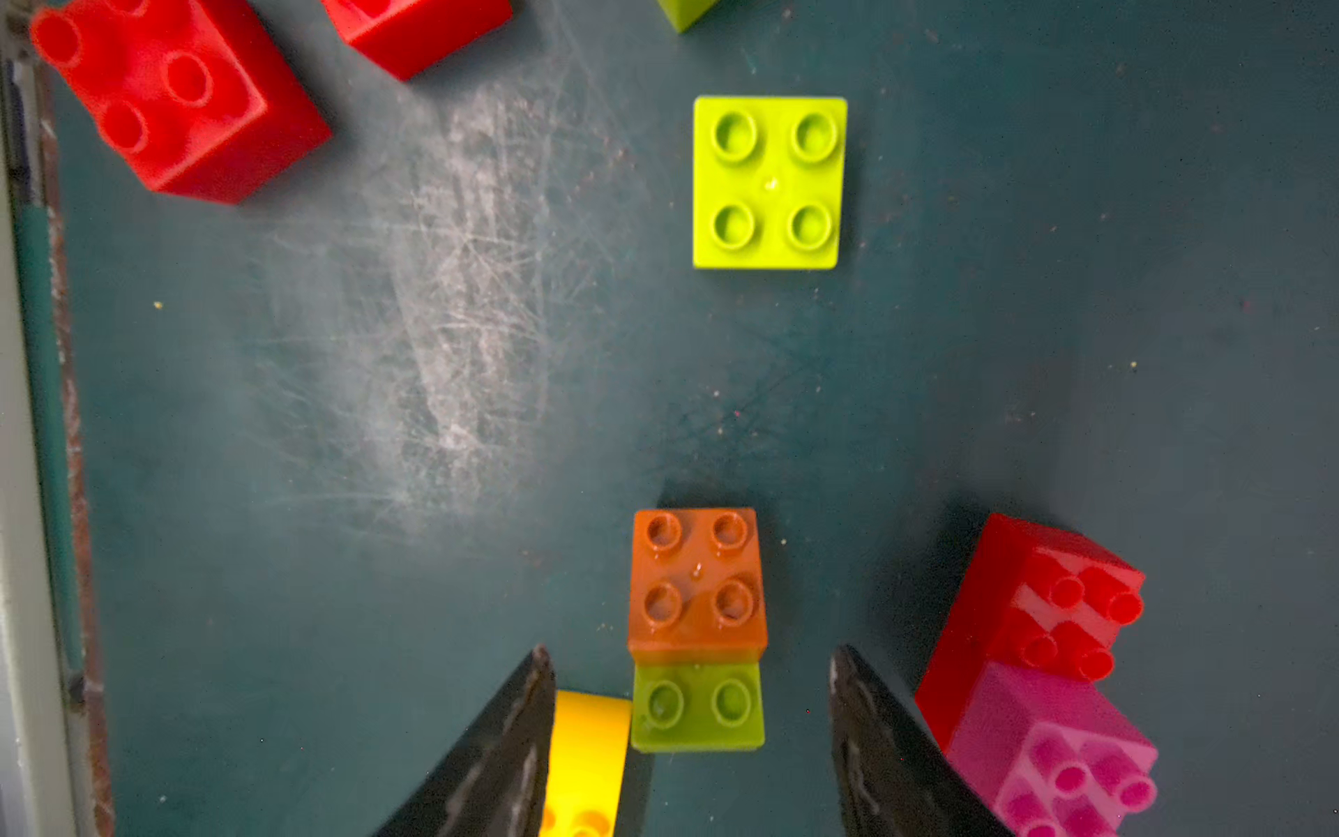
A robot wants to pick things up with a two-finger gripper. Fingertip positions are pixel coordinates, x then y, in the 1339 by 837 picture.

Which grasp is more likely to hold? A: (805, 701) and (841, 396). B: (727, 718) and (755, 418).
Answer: B

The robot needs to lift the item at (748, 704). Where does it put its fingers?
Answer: [[593, 580], [790, 580]]

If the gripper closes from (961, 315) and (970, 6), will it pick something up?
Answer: No

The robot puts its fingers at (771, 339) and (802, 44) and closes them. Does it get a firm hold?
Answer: Yes

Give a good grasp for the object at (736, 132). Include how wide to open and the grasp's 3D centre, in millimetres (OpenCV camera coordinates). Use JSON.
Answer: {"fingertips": [[650, 199], [866, 200]], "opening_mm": 54, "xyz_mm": [21, -49, 117]}

